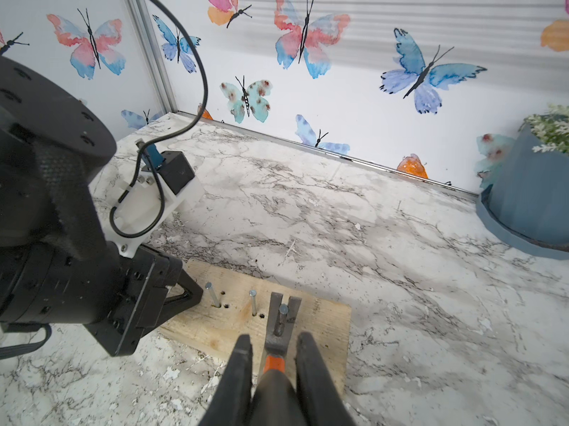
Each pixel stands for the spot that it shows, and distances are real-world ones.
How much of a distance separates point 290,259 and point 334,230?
0.09 meters

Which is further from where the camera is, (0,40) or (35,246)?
(0,40)

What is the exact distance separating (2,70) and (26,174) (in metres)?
0.04

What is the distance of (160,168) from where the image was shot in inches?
7.68

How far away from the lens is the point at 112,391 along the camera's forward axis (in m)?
0.24

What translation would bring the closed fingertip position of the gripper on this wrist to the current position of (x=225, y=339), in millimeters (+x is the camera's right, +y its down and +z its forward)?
(-50, 62, 130)

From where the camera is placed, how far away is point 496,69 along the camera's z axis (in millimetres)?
361

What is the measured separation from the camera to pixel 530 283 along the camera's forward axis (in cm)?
32.5

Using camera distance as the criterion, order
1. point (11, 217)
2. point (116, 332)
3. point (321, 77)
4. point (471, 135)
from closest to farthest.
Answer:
point (11, 217) < point (116, 332) < point (471, 135) < point (321, 77)

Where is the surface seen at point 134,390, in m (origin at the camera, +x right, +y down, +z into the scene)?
(-0.155, 0.171, 0.237)

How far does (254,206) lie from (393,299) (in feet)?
0.79

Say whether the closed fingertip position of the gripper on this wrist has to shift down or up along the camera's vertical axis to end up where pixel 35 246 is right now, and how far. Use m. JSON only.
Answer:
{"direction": "up", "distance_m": 0.034}

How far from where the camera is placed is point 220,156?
20.33 inches

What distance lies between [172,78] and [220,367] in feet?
2.23

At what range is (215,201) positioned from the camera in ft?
1.38

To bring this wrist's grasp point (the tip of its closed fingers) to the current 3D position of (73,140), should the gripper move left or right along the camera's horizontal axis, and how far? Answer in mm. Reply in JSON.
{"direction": "left", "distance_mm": 77}

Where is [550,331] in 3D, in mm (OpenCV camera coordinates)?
(293, 122, 287)

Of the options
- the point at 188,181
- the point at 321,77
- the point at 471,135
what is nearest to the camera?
the point at 188,181

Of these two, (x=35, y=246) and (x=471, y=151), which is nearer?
(x=35, y=246)

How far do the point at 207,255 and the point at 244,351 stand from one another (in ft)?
0.95

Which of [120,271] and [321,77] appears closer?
[120,271]

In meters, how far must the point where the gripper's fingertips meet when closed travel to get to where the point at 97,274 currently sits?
0.12

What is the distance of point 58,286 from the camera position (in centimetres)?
12.2

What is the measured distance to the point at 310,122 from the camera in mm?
541

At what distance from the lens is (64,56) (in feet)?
1.54

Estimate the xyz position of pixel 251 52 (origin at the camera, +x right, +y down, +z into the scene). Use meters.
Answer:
(-0.072, -0.322, 0.508)

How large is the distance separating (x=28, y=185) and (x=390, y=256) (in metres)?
0.37
